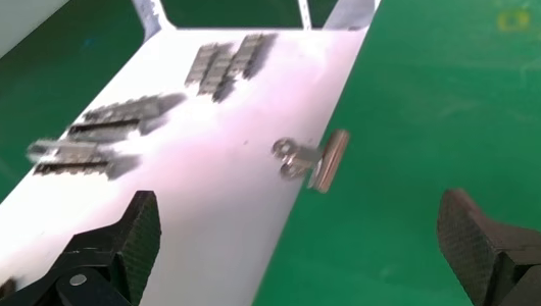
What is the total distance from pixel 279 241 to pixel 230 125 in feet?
0.833

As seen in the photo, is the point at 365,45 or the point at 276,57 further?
the point at 276,57

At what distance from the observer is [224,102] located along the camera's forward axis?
607 millimetres

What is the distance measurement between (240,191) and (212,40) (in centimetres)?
33.6

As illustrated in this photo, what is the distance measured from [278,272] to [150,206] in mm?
196

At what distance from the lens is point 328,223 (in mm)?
343

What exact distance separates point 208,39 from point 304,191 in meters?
0.442

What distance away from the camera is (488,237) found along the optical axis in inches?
4.88

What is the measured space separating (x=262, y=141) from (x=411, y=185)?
0.223 metres

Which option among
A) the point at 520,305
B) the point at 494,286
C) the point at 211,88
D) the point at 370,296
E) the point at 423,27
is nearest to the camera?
the point at 520,305

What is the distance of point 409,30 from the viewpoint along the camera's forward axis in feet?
1.610

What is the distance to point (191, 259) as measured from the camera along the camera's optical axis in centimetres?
43.1

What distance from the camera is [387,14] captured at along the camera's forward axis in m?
0.519

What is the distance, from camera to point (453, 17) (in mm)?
490

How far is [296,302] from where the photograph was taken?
0.305 meters

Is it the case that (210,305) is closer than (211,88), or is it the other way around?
(210,305)

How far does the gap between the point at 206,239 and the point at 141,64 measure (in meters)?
0.374

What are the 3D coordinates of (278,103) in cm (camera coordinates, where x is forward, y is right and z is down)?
(58.2, 0.9, -6.4)

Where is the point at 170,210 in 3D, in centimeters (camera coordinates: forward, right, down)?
(48.2, -10.9, 6.3)

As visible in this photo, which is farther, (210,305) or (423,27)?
(423,27)

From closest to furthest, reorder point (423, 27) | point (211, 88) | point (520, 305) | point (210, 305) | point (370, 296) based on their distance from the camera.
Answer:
point (520, 305) < point (370, 296) < point (210, 305) < point (423, 27) < point (211, 88)

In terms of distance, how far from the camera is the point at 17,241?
478 mm

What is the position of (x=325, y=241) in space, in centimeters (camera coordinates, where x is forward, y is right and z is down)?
(33.3, 4.1, 6.7)
